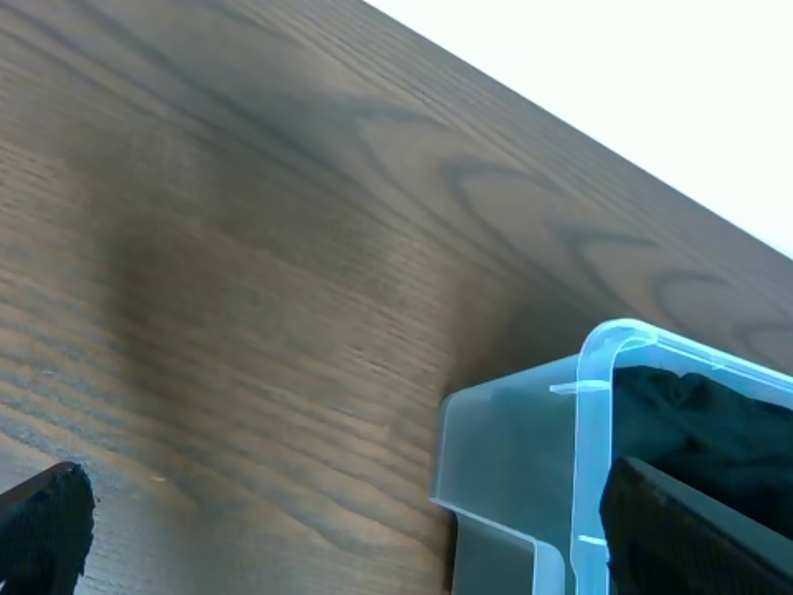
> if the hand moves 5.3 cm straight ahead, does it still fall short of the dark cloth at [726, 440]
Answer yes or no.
yes
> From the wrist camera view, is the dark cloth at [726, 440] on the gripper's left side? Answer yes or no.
no
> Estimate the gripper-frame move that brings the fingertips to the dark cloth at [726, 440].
18.6 cm to the right, then 9.9 cm down, then 12.7 cm forward
